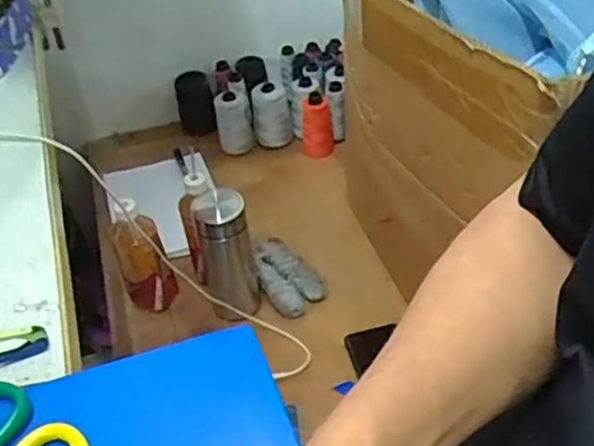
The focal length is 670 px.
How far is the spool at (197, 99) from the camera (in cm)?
129.1
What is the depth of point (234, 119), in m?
1.183
